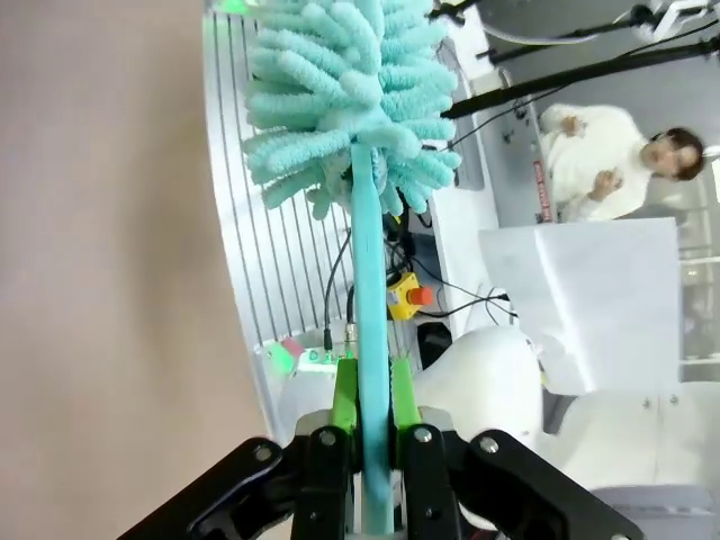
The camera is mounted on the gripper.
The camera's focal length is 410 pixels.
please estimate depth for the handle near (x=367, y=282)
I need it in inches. 5.2 inches.
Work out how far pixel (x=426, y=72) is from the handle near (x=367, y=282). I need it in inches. 3.6 inches.
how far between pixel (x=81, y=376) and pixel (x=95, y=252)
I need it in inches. 4.6 inches.
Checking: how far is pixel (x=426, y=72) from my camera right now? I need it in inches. 5.9 inches.
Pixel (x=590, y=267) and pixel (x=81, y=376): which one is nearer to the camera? Pixel (x=81, y=376).
